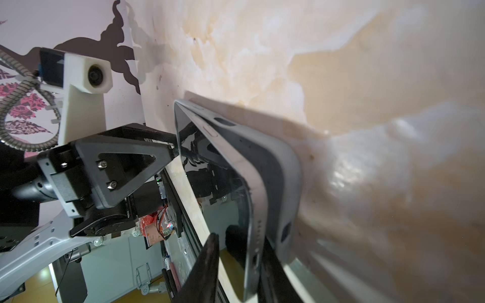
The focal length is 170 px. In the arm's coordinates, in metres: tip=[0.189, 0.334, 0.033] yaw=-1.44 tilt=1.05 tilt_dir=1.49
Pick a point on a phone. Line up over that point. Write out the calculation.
Phone: at (206, 153)
Going straight down, the gripper lands at: (260, 227)
Gap right in the image ≈ -0.035 m
Gap up in the image ≈ 0.038 m
Image right, in the arm's axes = (cos(yaw), sin(yaw)) = (cos(-1.44), sin(-1.44)) = (0.130, -0.991)
Image up, in the arm's axes = (-sin(yaw), cos(yaw)) = (0.991, 0.130)
Move = gap right × image right + gap up × image up = -0.035 × (0.130, -0.991) + 0.038 × (0.991, 0.130) = (0.033, 0.040) m
Target = tip + move = (0.189, 0.334) + (0.033, 0.040) = (0.222, 0.374) m
Length of the move = √(0.033² + 0.040²) = 0.052 m
Already lined up (within 0.02 m)? 0.052 ≥ 0.02, so no
